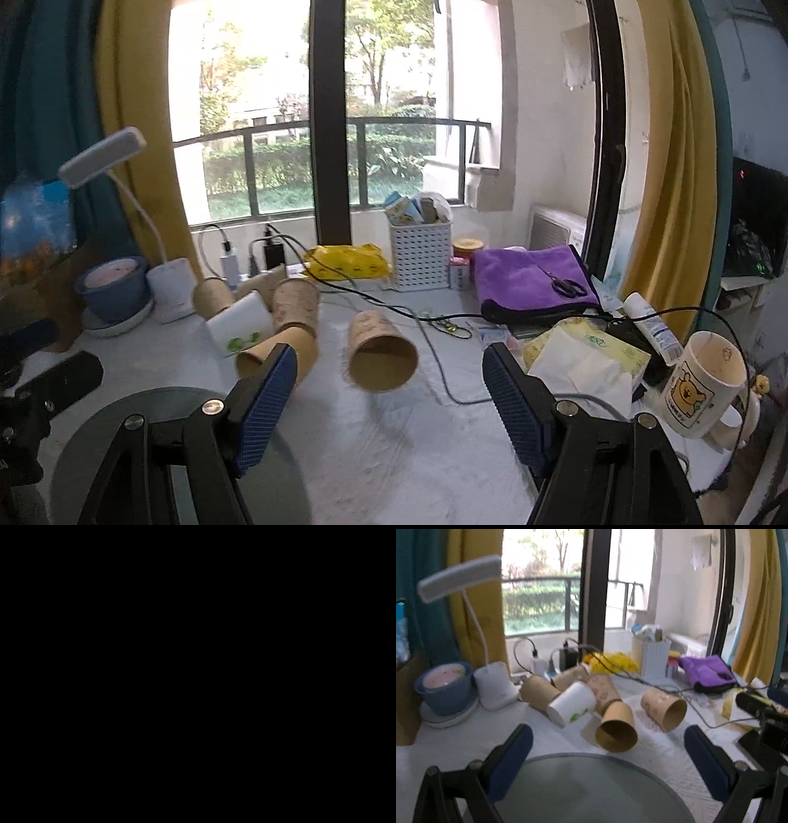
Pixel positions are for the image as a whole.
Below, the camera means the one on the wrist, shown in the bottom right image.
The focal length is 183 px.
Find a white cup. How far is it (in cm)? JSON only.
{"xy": [571, 707], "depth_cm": 33.6}
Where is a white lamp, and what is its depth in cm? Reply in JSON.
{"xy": [492, 686], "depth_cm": 38.1}
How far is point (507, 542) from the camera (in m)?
0.690
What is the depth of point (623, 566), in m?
1.940
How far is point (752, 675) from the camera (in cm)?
84.7
